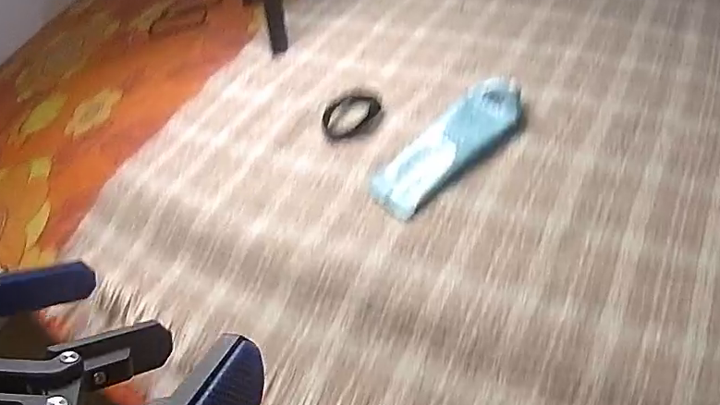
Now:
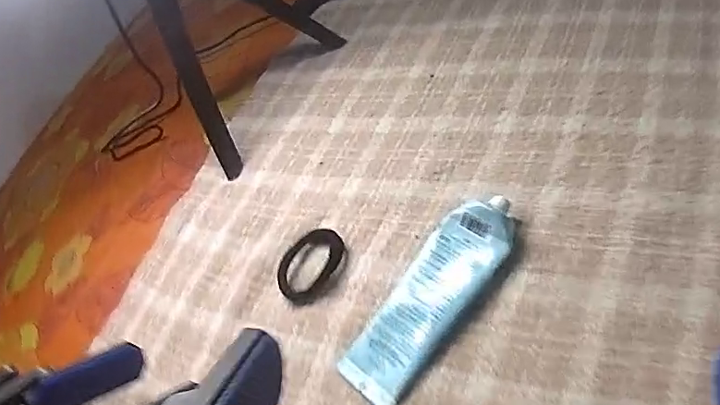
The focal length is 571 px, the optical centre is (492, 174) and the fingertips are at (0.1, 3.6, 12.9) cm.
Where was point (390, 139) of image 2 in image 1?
[424, 42]
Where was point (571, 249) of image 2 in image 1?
[562, 128]
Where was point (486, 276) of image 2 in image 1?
[497, 133]
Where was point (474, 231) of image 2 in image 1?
[491, 105]
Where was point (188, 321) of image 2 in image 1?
[227, 151]
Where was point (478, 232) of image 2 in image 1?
[494, 106]
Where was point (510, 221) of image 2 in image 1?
[520, 103]
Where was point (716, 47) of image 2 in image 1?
[687, 25]
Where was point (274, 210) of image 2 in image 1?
[319, 78]
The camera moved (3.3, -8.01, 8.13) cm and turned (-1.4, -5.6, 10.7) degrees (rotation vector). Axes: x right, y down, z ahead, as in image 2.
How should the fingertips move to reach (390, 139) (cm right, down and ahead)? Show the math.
Match in image 1: (424, 42)
Lens distortion: small
With the camera's turn undone = (424, 42) rotated by (1.4, 5.6, -10.7) degrees = (455, 38)
Shift in y = 38 − 139 = -101 px
Pixels from centre = 38 − 174 = -136 px
Depth = (focal length × move down − pixels from centre × move ahead) ÷ shift = (571 × (-8.01) − (-136) × 8.13) ÷ (-101) = (-4573.71 − (-1105.68)) ÷ (-101) = -3468.03 ÷ (-101) = 34.3 cm
Right of the camera = (x − centre x) × depth ÷ focal length = (390 − 492) × 34.3 ÷ 571 = -6.1 cm
Down from the camera = (y − centre y) × depth ÷ focal length = (139 − 174) × 34.3 ÷ 571 = -2.1 cm
From the fingertips = (right, down, depth) − fingertips = (-6.1, -2.1, 34.3) − (0.1, 3.6, 12.9) = (-6.2, -5.7, 21.4) cm
Is that point where the fingertips would close? no
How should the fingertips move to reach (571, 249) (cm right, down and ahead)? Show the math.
Match in image 1: (562, 128)
Lens distortion: small
With the camera's turn undone = (562, 128) rotated by (1.4, 5.6, -10.7) degrees = (608, 95)
Shift in y = 95 − 249 = -154 px
Pixels from centre = 95 − 174 = -79 px
Depth = (focal length × move down − pixels from centre × move ahead) ÷ shift = (571 × (-8.01) − (-79) × 8.13) ÷ (-154) = (-4573.71 − (-642.27)) ÷ (-154) = -3931.44 ÷ (-154) = 25.5 cm
Right of the camera = (x − centre x) × depth ÷ focal length = (571 − 492) × 25.5 ÷ 571 = 3.5 cm
Down from the camera = (y − centre y) × depth ÷ focal length = (249 − 174) × 25.5 ÷ 571 = 3.3 cm
From the fingertips = (right, down, depth) − fingertips = (3.5, 3.3, 25.5) − (0.1, 3.6, 12.9) = (3.4, -0.3, 12.6) cm
Is that point where the fingertips would close? no
